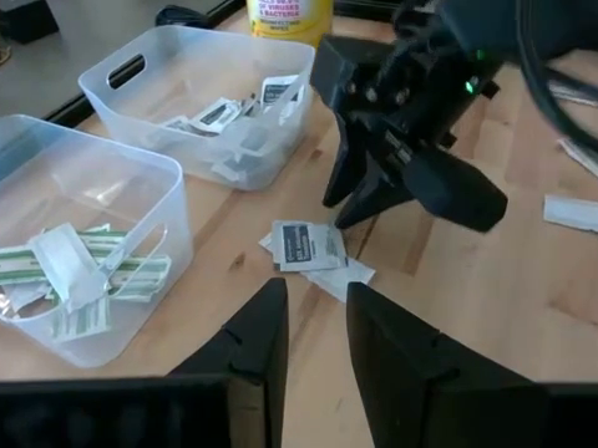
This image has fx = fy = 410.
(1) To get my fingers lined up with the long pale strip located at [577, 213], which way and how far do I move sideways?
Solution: 23.0 cm right
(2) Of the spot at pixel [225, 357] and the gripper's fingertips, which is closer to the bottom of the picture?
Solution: the spot at pixel [225, 357]
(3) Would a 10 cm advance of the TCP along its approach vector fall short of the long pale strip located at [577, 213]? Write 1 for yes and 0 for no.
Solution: 1
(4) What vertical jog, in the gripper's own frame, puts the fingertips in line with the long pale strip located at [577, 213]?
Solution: 4.6 cm down
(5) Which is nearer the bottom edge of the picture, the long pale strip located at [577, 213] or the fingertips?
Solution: the fingertips
